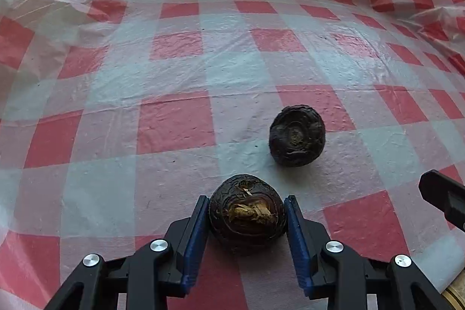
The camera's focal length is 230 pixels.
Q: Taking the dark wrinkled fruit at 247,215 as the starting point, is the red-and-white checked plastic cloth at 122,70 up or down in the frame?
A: Up
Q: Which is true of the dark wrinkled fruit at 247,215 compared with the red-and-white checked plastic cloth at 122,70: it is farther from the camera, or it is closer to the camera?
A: Closer
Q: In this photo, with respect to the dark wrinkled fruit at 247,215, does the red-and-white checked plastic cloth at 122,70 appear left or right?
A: Left
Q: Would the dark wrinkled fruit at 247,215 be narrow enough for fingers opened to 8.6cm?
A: Yes
